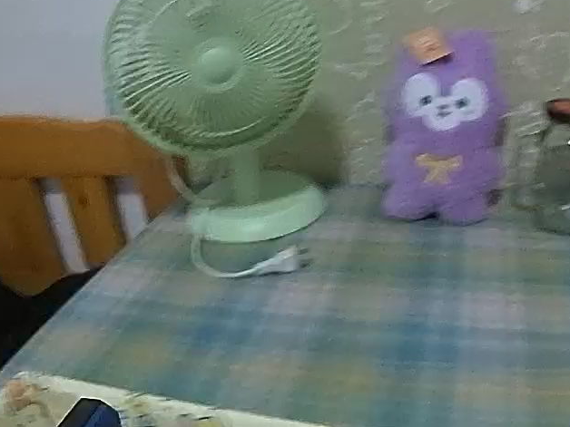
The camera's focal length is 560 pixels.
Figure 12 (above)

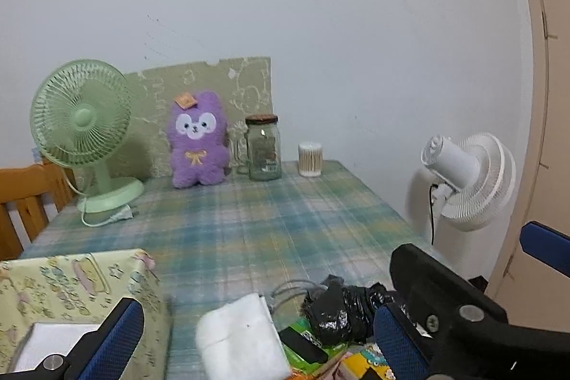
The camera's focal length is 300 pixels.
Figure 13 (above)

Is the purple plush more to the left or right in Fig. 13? left
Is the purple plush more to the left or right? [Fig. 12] right
